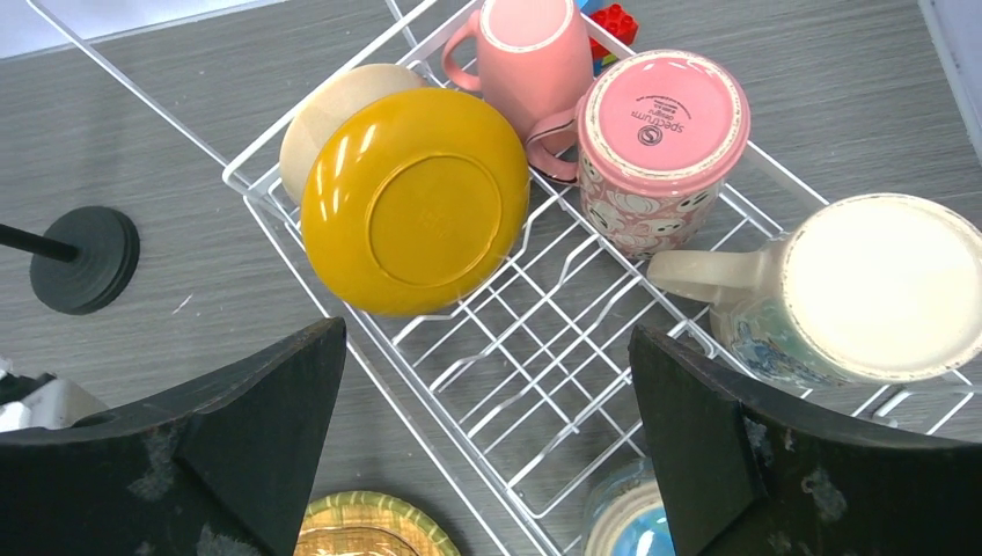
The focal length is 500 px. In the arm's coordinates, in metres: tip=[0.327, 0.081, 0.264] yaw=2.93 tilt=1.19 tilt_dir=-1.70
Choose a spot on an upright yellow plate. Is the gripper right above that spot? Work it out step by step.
Upright yellow plate: pixel (415, 200)
Going straight down, the gripper lands at: (552, 396)
Offset right in the image ~ -0.063 m
Offset up in the image ~ 0.100 m
Image right, in the arm's axes = (cos(yaw), sin(yaw)) = (cos(2.93), sin(2.93)) = (-0.978, 0.210)
Image up, in the arm's axes = (-sin(yaw), cos(yaw)) = (-0.210, -0.978)
Move = offset right * image right + offset up * image up = -0.063 * (-0.978, 0.210) + 0.100 * (-0.210, -0.978) = (0.041, -0.111) m
New position = tip + move = (0.327, 0.081) + (0.041, -0.111) = (0.368, -0.030) m
Distance to move = sqrt(0.041**2 + (-0.111)**2) = 0.118 m
Lined up (within 0.02 m)? 0.118 >= 0.02, so no
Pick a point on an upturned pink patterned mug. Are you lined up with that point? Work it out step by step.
Upturned pink patterned mug: pixel (659, 139)
Going straight down, the gripper lands at: (552, 396)
Offset right in the image ~ 0.071 m
Offset up in the image ~ 0.116 m
Image right, in the arm's axes = (cos(yaw), sin(yaw)) = (cos(2.93), sin(2.93)) = (-0.978, 0.210)
Image up, in the arm's axes = (-sin(yaw), cos(yaw)) = (-0.210, -0.978)
Move = offset right * image right + offset up * image up = 0.071 * (-0.978, 0.210) + 0.116 * (-0.210, -0.978) = (-0.094, -0.099) m
New position = tip + move = (0.327, 0.081) + (-0.094, -0.099) = (0.233, -0.018) m
Distance to move = sqrt((-0.094)**2 + (-0.099)**2) = 0.137 m
Lined up (within 0.02 m)? 0.137 >= 0.02, so no
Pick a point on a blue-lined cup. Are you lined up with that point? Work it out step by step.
Blue-lined cup: pixel (631, 527)
Going straight down, the gripper lands at: (552, 396)
Offset right in the image ~ 0.044 m
Offset up in the image ~ -0.065 m
Image right, in the arm's axes = (cos(yaw), sin(yaw)) = (cos(2.93), sin(2.93)) = (-0.978, 0.210)
Image up, in the arm's axes = (-sin(yaw), cos(yaw)) = (-0.210, -0.978)
Move = offset right * image right + offset up * image up = 0.044 * (-0.978, 0.210) + (-0.065) * (-0.210, -0.978) = (-0.029, 0.073) m
New position = tip + move = (0.327, 0.081) + (-0.029, 0.073) = (0.298, 0.154) m
Distance to move = sqrt((-0.029)**2 + 0.073**2) = 0.079 m
Lined up (within 0.02 m)? 0.079 >= 0.02, so no
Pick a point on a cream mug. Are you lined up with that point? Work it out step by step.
Cream mug: pixel (869, 291)
Going straight down, the gripper lands at: (552, 396)
Offset right in the image ~ 0.138 m
Offset up in the image ~ 0.025 m
Image right, in the arm's axes = (cos(yaw), sin(yaw)) = (cos(2.93), sin(2.93)) = (-0.978, 0.210)
Image up, in the arm's axes = (-sin(yaw), cos(yaw)) = (-0.210, -0.978)
Move = offset right * image right + offset up * image up = 0.138 * (-0.978, 0.210) + 0.025 * (-0.210, -0.978) = (-0.140, 0.005) m
New position = tip + move = (0.327, 0.081) + (-0.140, 0.005) = (0.187, 0.086) m
Distance to move = sqrt((-0.140)**2 + 0.005**2) = 0.140 m
Lined up (within 0.02 m)? 0.140 >= 0.02, so no
